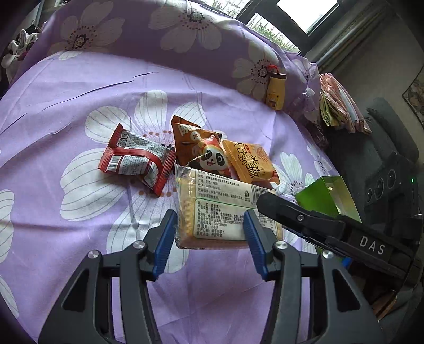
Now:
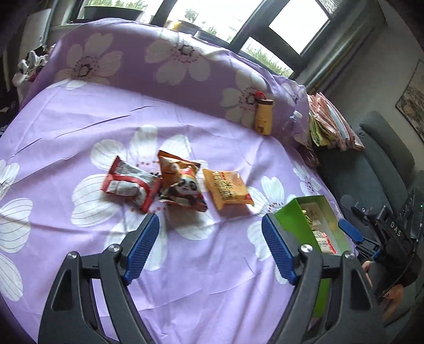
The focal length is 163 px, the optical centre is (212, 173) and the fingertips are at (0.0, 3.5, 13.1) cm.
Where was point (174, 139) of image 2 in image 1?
[186, 106]
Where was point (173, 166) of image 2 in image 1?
[193, 134]
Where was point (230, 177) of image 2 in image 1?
[255, 151]
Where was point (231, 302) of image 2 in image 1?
[262, 302]
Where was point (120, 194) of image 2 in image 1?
[124, 172]
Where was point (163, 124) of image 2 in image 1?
[173, 90]
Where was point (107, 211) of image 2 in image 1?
[108, 196]
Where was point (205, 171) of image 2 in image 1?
[227, 143]
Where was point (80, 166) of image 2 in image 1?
[71, 141]
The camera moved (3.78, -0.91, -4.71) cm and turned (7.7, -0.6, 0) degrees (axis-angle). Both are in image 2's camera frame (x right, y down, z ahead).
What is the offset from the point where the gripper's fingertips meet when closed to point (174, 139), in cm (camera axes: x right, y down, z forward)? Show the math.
Same point in image 1: (186, 106)
Lens distortion: small
Corrected for the turn = (186, 106) rotated by (-7.7, 0.6, 0) degrees = (189, 130)
Disparity in x = 189 - 174 = 15 px
Pixels from centre = 189 - 212 = -23 px
Depth = (focal length * move right - pixels from centre * move ahead) / disparity = (163 * 3.78 - (-23) * (-4.71)) / 15 = (616.14 - 108.33) / 15 = 507.81 / 15 = 33.9 cm
Right of the camera ~ -8.2 cm
Down from the camera ~ -7.4 cm
Offset = (right, down, depth) - fingertips = (-8.2, -7.4, 33.9) - (0.0, 3.5, 13.1) = (-8.2, -10.9, 20.8) cm
Between the fingers? no
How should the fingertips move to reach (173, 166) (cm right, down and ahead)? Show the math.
Same point in image 1: (193, 134)
Lens distortion: small
Corrected for the turn = (193, 134) rotated by (-7.7, 0.6, 0) degrees = (195, 157)
Disparity in x = 195 - 173 = 22 px
Pixels from centre = 195 - 212 = -17 px
Depth = (focal length * move right - pixels from centre * move ahead) / disparity = (163 * 3.78 - (-17) * (-4.71)) / 22 = (616.14 - 80.07) / 22 = 536.07 / 22 = 24.4 cm
Right of the camera = (x - centre x) * depth / focal length = (173 - 212) * 24.4 / 163 = -5.8 cm
Down from the camera = (y - centre y) * depth / focal length = (166 - 173) * 24.4 / 163 = -1.0 cm
Offset = (right, down, depth) - fingertips = (-5.8, -1.0, 24.4) - (0.0, 3.5, 13.1) = (-5.8, -4.5, 11.3) cm
Between the fingers? no
